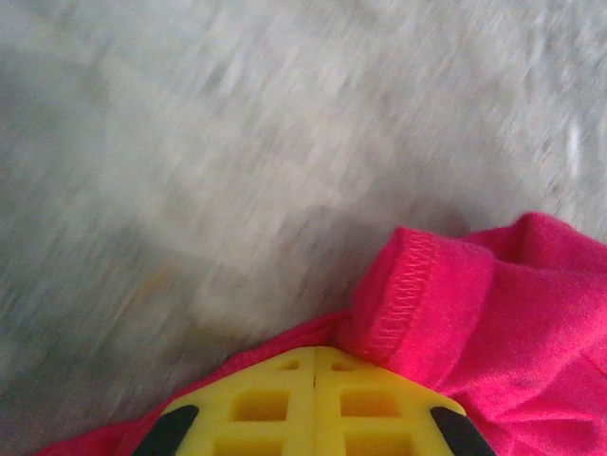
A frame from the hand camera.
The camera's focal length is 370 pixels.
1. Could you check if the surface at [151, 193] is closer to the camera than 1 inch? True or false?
false
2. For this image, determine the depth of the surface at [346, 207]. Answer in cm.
Approximately 9.4 centimeters.
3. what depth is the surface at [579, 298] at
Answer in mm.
Around 84 millimeters.
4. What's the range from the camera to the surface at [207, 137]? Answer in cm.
The camera is 6.9 centimeters from the surface at [207, 137].
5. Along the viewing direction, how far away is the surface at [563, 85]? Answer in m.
0.159 meters or so.
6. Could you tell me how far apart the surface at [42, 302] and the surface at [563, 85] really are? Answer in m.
Close to 0.197 meters.
